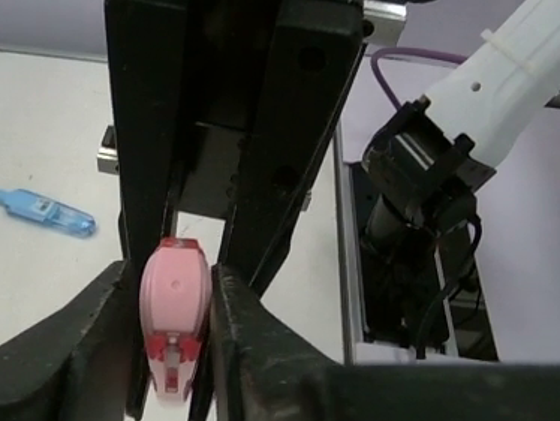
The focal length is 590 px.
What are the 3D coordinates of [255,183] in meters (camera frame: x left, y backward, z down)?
(0.007, -0.159, -0.007)

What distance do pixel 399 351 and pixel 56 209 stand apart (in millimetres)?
319

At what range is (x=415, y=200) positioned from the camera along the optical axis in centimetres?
44.8

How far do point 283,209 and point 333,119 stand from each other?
2.7cm

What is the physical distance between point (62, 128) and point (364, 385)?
2.010ft

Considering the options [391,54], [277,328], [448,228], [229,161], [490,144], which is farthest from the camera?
[391,54]

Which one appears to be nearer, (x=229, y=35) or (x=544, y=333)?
(x=229, y=35)

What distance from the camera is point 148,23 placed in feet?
0.45

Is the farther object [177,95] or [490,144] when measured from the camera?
[490,144]

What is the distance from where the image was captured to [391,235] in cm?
52.4

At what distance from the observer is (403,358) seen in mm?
493

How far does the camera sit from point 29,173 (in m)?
0.55

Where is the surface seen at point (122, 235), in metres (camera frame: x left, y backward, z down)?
(0.047, -0.170, 0.008)

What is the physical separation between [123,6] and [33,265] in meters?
0.40

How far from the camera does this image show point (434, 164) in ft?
1.45

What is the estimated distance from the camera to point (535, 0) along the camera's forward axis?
1.357ft

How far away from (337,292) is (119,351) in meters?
0.41

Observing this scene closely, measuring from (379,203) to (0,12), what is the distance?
51.2 centimetres

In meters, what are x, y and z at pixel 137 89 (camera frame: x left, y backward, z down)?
(0.037, -0.148, -0.031)

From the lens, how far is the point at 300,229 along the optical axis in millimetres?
563

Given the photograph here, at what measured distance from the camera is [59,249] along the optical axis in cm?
49.8

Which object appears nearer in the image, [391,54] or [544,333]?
[544,333]

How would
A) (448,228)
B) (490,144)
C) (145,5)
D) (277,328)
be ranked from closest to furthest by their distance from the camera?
(277,328), (145,5), (490,144), (448,228)
